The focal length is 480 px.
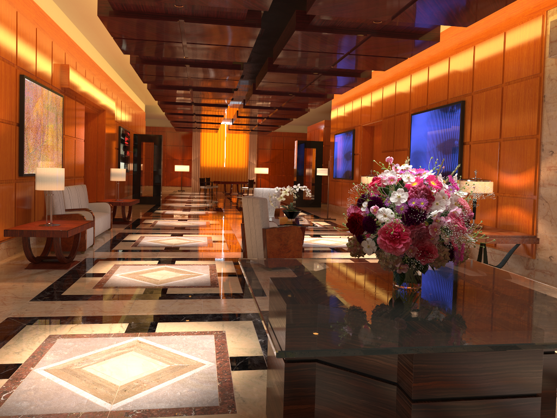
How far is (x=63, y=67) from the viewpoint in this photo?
8.84 meters

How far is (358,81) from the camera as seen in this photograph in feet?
33.9

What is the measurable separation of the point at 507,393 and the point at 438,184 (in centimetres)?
90

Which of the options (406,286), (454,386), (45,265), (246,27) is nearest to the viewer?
(454,386)

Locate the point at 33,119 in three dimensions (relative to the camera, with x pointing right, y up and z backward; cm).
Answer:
(-372, 107, -733)

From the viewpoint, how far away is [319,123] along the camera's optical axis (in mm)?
20930

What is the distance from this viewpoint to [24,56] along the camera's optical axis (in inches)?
277

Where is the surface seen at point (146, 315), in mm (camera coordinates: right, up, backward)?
(-1170, -1114, -4275)

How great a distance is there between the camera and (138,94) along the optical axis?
19.1 metres

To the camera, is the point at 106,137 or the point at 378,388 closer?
the point at 378,388

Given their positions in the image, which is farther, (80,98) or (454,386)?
(80,98)

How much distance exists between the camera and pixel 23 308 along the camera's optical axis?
14.4ft

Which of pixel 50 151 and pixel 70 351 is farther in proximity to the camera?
pixel 50 151

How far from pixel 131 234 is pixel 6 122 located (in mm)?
3471

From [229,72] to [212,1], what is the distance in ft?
13.4

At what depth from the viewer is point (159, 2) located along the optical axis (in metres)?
6.05

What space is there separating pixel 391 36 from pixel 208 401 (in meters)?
5.82

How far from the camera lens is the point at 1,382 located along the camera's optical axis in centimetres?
288

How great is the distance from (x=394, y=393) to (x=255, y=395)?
117 cm

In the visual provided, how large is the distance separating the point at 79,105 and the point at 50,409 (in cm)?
869

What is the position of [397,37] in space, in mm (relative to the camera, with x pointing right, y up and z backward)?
(1720, 2205, -6976)

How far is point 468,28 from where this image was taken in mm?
8058

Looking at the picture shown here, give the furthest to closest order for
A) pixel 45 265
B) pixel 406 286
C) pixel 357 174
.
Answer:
pixel 357 174 > pixel 45 265 > pixel 406 286
